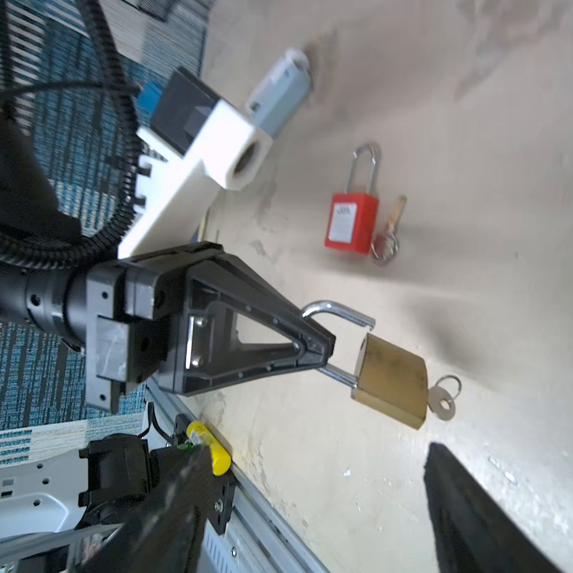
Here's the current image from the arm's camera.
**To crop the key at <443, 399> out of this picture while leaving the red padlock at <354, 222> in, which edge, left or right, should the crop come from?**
right

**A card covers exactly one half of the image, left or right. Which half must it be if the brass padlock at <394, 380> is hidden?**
right

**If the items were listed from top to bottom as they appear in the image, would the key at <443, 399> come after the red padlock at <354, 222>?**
yes

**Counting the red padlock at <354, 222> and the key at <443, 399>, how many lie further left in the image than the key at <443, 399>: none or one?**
one

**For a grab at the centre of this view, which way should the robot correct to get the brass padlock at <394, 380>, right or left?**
right

